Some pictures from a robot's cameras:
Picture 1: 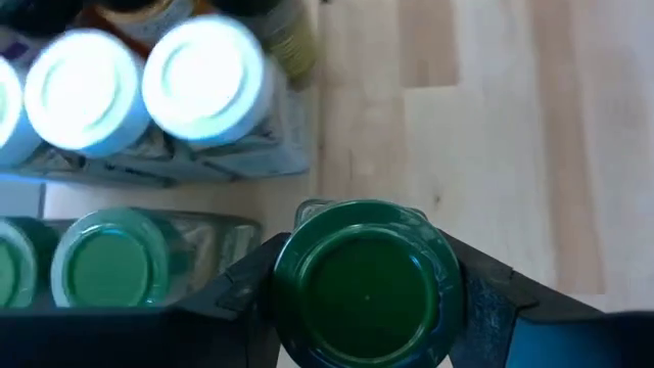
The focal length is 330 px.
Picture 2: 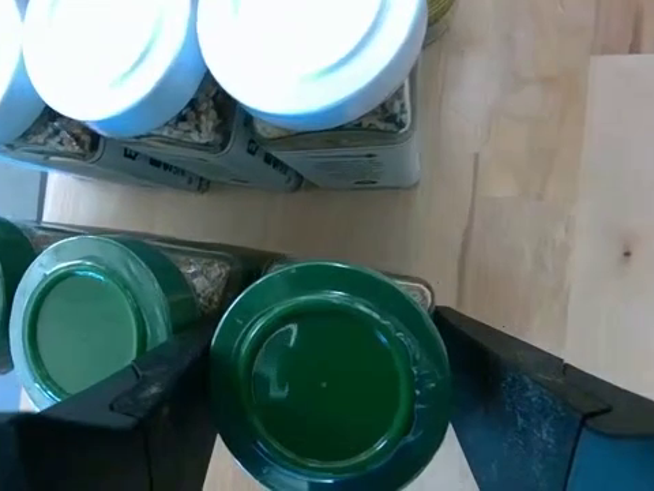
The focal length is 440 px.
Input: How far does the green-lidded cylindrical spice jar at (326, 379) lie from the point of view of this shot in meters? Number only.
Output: 0.077
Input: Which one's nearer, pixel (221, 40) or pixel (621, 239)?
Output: pixel (221, 40)
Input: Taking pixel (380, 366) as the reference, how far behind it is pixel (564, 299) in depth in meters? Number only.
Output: 0.134
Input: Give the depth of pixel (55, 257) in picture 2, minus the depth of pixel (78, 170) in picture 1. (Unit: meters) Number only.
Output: -0.061
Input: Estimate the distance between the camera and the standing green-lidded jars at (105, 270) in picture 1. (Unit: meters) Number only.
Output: 0.103
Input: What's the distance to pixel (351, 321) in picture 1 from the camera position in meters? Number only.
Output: 0.073
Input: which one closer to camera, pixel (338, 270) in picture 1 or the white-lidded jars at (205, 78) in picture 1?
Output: pixel (338, 270) in picture 1
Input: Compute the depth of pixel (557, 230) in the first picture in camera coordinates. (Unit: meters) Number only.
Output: 0.237
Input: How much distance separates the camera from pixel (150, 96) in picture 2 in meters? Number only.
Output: 0.091
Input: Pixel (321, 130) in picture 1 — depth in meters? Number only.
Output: 0.264
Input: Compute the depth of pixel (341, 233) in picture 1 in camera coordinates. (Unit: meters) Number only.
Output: 0.074
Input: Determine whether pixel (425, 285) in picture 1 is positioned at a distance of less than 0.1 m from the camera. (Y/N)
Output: Y
